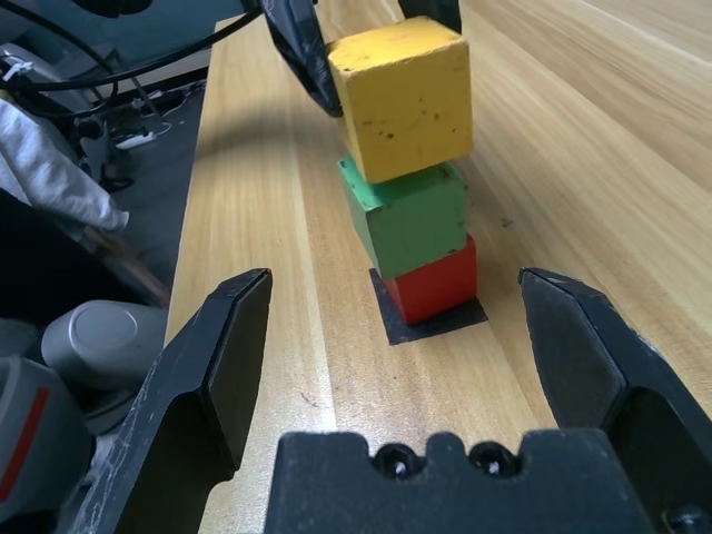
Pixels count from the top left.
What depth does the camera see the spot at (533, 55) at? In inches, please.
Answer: Around 15.1 in.
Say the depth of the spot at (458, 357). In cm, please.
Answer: Roughly 20.0 cm from the viewpoint.
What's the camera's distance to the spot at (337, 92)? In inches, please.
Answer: Approximately 5.9 in.
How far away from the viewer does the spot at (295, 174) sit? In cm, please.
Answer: Maybe 33.4 cm.
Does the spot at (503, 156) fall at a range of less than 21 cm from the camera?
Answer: nope
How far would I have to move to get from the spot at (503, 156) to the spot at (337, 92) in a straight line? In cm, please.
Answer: The distance is about 18.2 cm.
